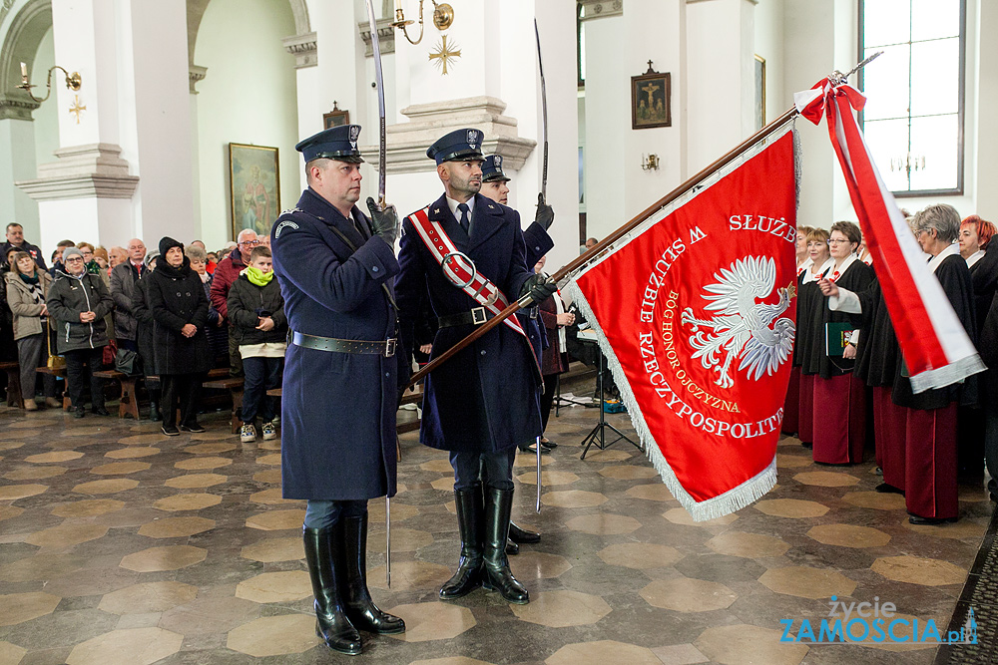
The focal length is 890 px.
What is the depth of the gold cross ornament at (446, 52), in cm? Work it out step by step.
Edges: (446, 34), (442, 74)
Actual size ≈ 30.8 cm
Size in pixels = sqrt((446 - 442)^2 + (74 - 34)^2) = 40 px
Depth = focal length * actual size / size in pixels = 890 * 30.8 / 40 = 685.3 cm
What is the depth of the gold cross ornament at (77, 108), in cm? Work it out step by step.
Edges: (75, 93), (79, 123)
Actual size ≈ 30.0 cm
Size in pixels = sqrt((79 - 75)^2 + (123 - 93)^2) = 30 px
Depth = focal length * actual size / size in pixels = 890 * 30.0 / 30 = 890.0 cm
